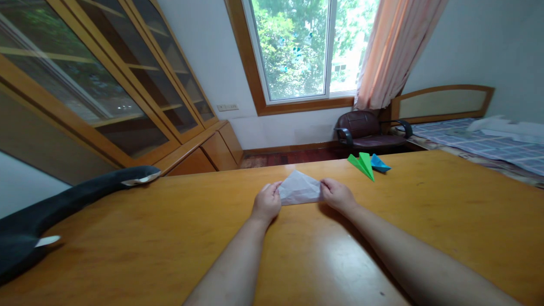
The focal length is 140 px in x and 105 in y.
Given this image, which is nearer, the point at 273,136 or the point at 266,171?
the point at 266,171

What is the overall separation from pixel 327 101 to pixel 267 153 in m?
1.178

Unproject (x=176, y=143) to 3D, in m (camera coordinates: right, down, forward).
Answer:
(-0.686, -0.087, 1.028)

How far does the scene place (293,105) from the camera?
157.4 centimetres

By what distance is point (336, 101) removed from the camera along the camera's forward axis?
1.523m

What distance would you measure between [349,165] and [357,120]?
132.2 centimetres

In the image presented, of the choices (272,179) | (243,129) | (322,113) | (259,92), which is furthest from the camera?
(243,129)

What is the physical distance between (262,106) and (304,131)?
68.5 cm

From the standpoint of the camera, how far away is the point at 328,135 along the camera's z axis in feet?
5.992

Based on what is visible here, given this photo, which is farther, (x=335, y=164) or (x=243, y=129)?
(x=243, y=129)

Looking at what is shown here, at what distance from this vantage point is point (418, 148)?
1.107 meters

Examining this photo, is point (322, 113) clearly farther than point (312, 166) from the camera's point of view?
Yes

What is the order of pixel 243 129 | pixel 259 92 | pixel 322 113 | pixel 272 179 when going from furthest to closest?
pixel 243 129, pixel 322 113, pixel 259 92, pixel 272 179

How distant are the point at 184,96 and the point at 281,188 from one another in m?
1.290

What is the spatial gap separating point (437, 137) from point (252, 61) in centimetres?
196.9

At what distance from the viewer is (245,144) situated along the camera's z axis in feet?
6.580

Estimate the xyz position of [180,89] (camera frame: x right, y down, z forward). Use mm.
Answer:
(-706, -654, 1102)

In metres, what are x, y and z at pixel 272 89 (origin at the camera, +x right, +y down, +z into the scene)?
(0.034, -3.053, 4.867)

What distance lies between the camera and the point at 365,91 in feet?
4.618

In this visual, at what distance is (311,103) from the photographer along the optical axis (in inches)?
61.15

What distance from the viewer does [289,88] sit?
4752mm

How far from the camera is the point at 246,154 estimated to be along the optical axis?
208.0cm

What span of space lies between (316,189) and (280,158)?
1.516m
